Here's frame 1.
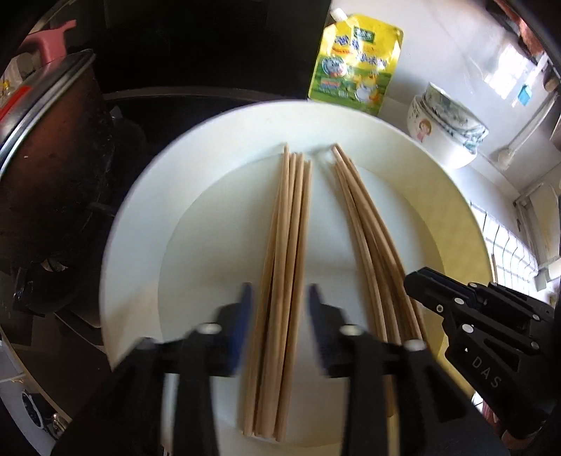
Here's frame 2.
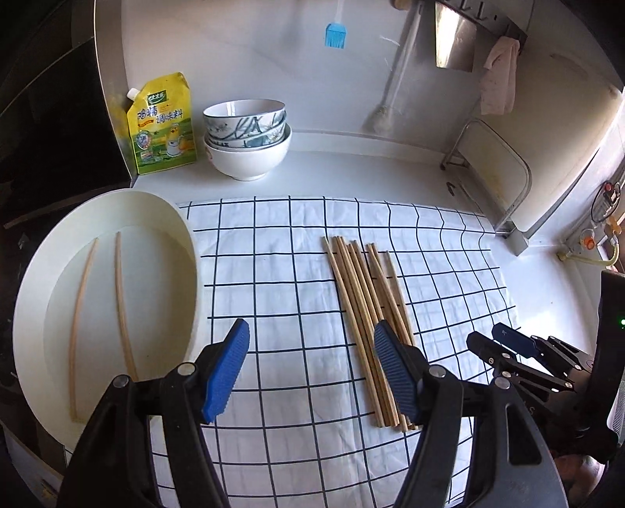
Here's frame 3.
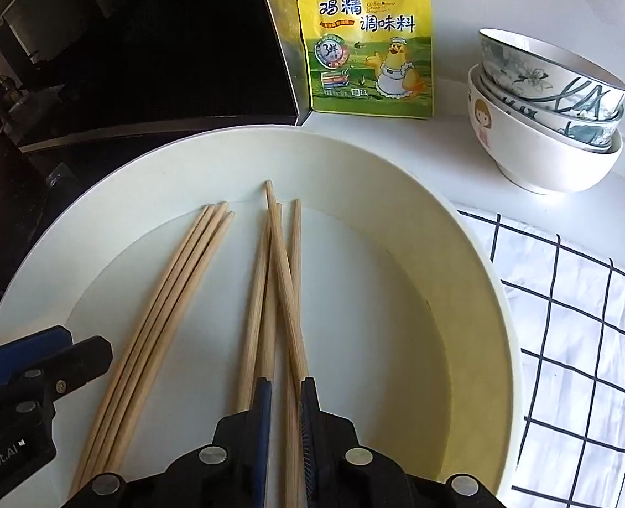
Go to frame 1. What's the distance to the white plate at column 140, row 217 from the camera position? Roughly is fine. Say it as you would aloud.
Eleven centimetres

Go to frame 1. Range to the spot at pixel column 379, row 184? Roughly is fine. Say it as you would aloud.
Twenty centimetres

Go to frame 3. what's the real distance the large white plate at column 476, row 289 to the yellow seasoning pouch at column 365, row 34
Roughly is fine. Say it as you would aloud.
Twenty-seven centimetres

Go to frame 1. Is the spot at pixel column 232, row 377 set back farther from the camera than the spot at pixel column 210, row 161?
No

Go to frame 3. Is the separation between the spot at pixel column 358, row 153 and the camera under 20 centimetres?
Yes

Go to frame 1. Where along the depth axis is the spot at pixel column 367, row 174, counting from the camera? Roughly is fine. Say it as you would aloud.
Twenty centimetres

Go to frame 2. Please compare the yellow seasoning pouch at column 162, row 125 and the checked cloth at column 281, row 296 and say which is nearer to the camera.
The checked cloth

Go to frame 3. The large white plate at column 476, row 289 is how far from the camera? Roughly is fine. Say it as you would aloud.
Twelve centimetres

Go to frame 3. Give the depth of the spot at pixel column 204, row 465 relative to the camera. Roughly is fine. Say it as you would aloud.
Six centimetres

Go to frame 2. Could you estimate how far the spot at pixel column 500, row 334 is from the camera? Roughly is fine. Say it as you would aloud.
Seventeen centimetres

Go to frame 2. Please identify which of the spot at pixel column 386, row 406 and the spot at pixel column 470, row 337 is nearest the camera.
The spot at pixel column 470, row 337

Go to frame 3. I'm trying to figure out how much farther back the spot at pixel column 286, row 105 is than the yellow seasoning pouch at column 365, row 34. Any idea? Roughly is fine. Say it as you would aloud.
Four centimetres

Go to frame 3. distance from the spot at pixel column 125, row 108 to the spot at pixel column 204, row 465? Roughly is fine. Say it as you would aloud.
Forty-seven centimetres

